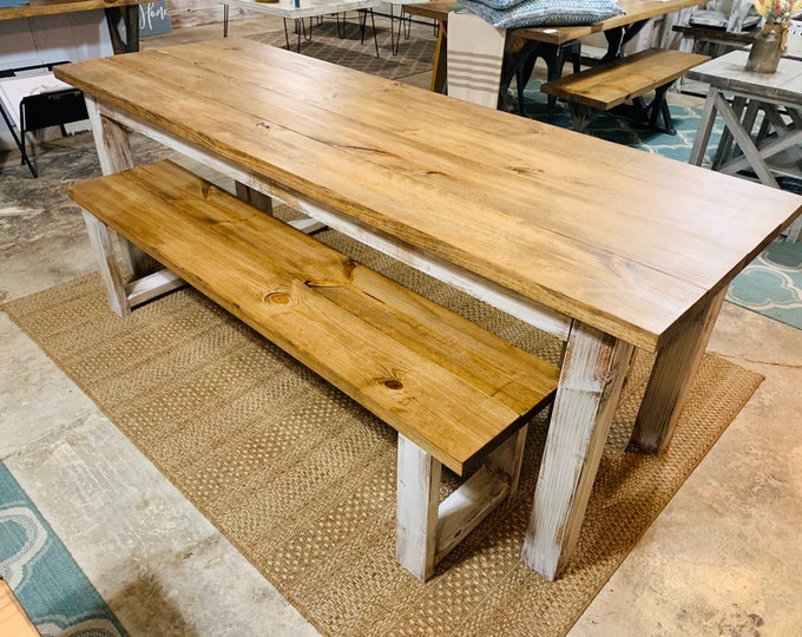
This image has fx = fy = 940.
Prompt: How wide is the bench top plank near column 332, row 310 from the gripper's point of view, in feet? No need to be exact. Digits only.
Response: 1

Prompt: Estimate how far from the lens the distressed white table leg near column 574, row 446 is. (in feet) No need to be exact. Digits only.
Response: 7

Prompt: If you measured from the camera, would the bench top plank near column 332, row 310 or the vase be closer?
Response: bench top plank

Prompt: Estimate the distance that separates the bench top plank near column 332, row 310 and the vase near column 768, row 47. (in feet) No need to be exact. Digits only.
Response: 9

Prompt: Can the hand, opened 1.1 ft, get around the vase? Return a boolean.
Response: true

Prompt: Depth to the white painted wood near column 365, row 231, please. (in feet) No need to be exact. Digits only.
Response: 8

